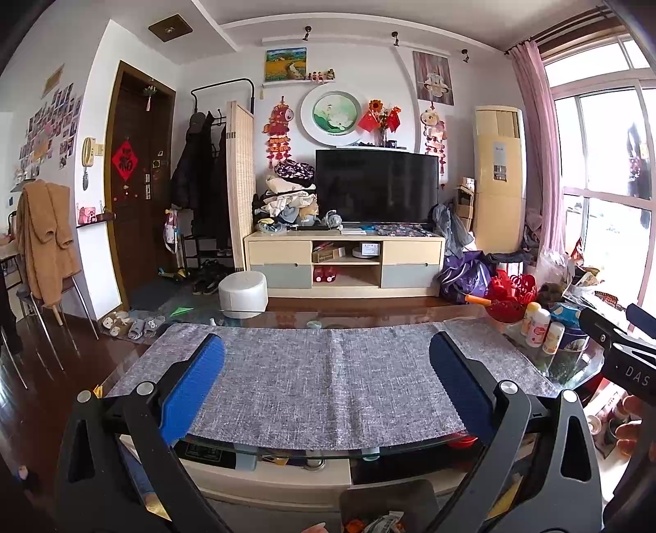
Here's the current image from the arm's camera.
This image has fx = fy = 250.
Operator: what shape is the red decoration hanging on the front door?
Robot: a diamond shape
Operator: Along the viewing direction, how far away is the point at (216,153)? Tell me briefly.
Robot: Approximately 2.02 m.
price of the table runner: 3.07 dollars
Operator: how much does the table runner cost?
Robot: the table runner costs 3.07 dollars.
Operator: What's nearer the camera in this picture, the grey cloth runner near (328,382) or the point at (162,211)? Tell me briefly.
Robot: Closer: the grey cloth runner near (328,382)
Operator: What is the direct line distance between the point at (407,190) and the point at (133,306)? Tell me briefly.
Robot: Somewhere around 2.50 m.
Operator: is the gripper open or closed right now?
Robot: the gripper is open.
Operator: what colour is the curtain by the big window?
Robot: pink
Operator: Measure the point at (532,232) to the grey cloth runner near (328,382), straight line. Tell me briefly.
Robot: I'd say 2.20 m.
